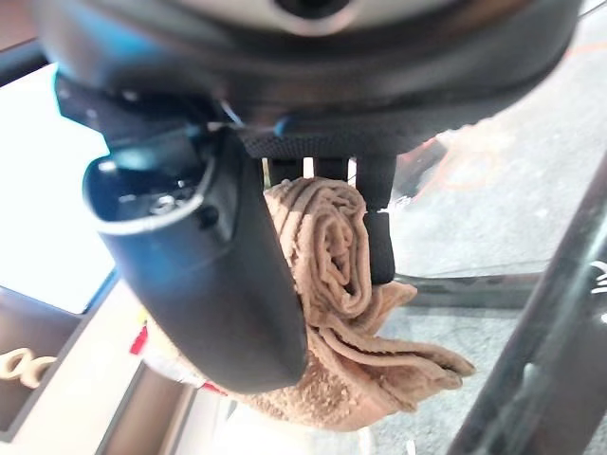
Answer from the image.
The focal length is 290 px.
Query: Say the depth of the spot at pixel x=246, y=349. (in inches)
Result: Approximately 3.1 inches.
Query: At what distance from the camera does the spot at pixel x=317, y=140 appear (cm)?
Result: It's roughly 7.8 centimetres from the lens.
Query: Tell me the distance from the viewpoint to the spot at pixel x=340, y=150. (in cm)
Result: I'd say 8.2 centimetres.
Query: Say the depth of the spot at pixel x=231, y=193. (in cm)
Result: The depth is 6.1 centimetres.
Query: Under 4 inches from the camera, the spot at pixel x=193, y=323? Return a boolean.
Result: true
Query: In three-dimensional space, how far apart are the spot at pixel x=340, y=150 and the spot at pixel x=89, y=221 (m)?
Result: That's roughly 0.062 metres.
